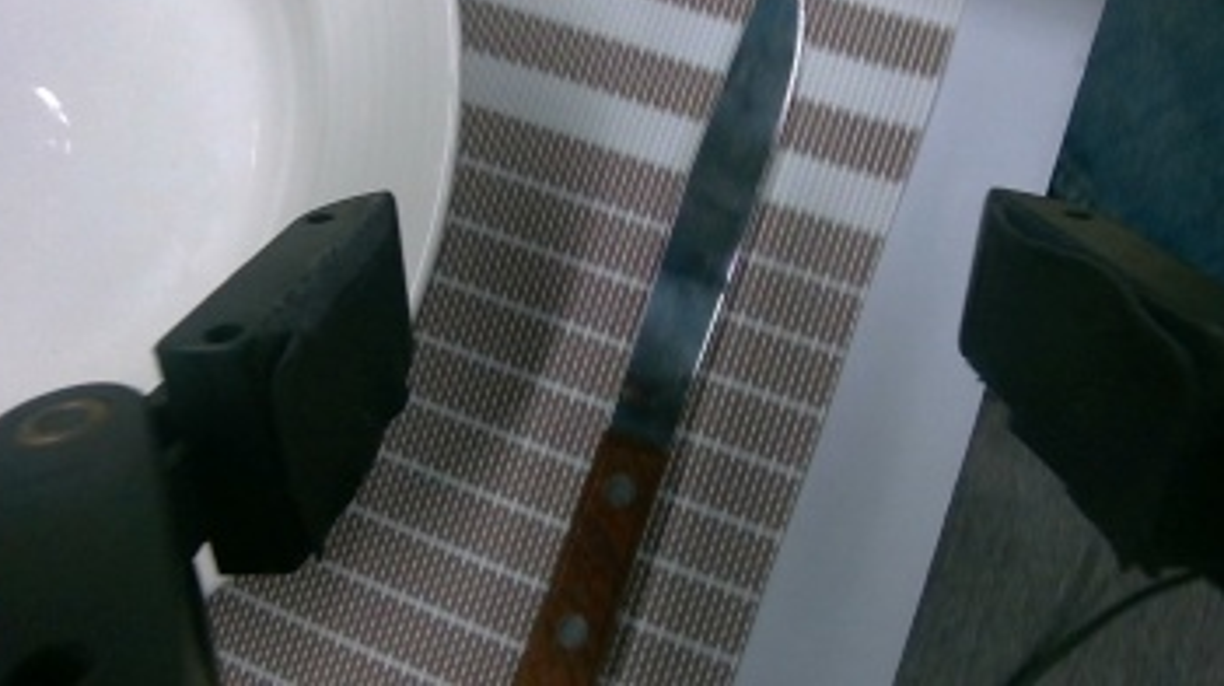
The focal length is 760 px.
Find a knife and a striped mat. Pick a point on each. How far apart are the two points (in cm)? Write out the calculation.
Knife: at (697, 250), depth: about 15.5 cm
Striped mat: at (869, 71), depth: about 15.8 cm
Offset in the image plane: about 5.2 cm
Depth offset = 15.8 - 15.5 = 0.3 cm
Straight-line distance = sqrt(offset in the image plane^2 + depth offset^2) = sqrt(5.2^2 + 0.3^2) = 5.2 cm
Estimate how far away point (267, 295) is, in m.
0.075
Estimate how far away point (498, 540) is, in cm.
15.5
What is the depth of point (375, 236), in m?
0.092
